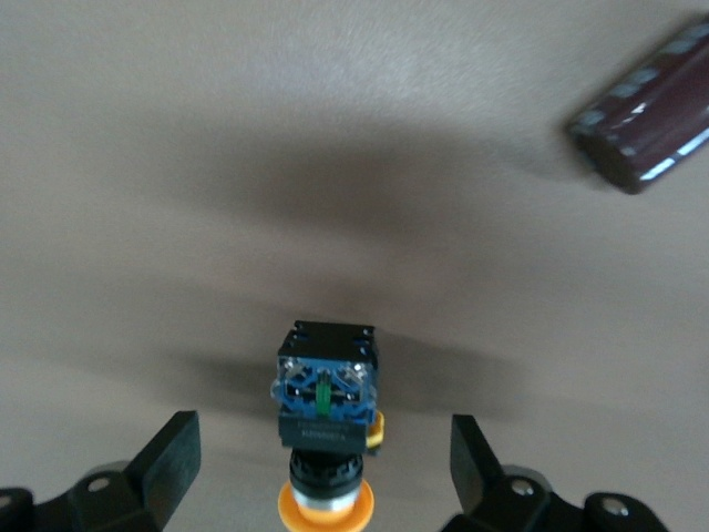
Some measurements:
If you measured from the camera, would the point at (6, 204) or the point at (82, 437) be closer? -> point at (6, 204)
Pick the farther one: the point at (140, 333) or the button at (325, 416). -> point at (140, 333)
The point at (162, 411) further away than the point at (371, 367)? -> Yes
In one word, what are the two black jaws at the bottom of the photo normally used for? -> gripping
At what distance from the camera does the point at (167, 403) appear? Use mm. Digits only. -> 190
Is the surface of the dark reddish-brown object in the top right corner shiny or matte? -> shiny, with bright reflections
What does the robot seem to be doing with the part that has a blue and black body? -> reaching to pick it up
